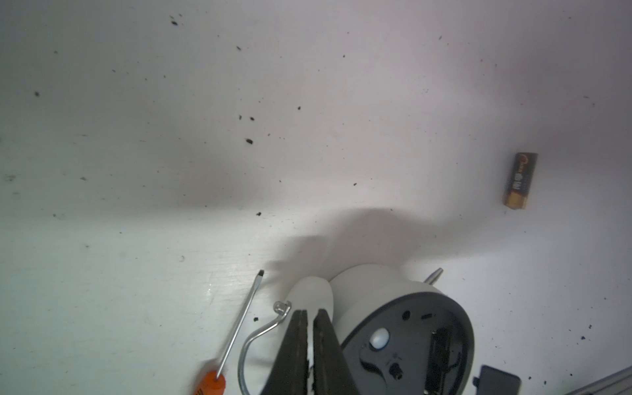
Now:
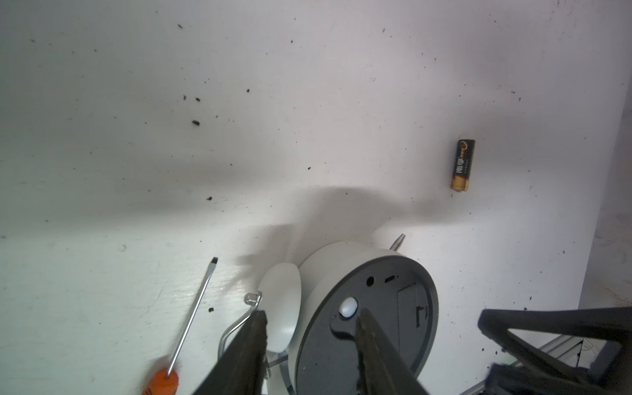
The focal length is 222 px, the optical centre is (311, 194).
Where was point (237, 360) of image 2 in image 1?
on the gripper
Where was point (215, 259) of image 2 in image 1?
[262, 271]
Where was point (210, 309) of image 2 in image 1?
[255, 318]
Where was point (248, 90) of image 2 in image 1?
[299, 107]
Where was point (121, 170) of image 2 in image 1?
[183, 186]
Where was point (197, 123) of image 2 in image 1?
[251, 142]
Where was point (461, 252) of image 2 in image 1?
[512, 274]
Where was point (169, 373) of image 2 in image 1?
[218, 376]
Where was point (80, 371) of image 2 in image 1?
[143, 366]
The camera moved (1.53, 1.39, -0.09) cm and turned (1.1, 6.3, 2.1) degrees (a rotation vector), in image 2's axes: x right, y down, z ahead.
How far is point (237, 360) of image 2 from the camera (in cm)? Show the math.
Match in image 1: it moves with the camera, so can't triangulate
Depth ≈ 6.6 cm
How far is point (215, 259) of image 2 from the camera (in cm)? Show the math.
Match in image 1: (262, 271)
Lens distortion: small
Without the rotation = (262, 271) rotated by (-1.1, -6.3, -2.1) degrees = (238, 281)
Parallax in x = 238 - 215 = 23 px
Pixels from centre = 238 - 311 = -73 px
Depth = (focal length × move right - pixels from centre × move ahead) / parallax = (222 × 1.53 - (-73) × (-0.09)) / 23 = (339.66 - 6.57) / 23 = 333.09 / 23 = 14.5 cm
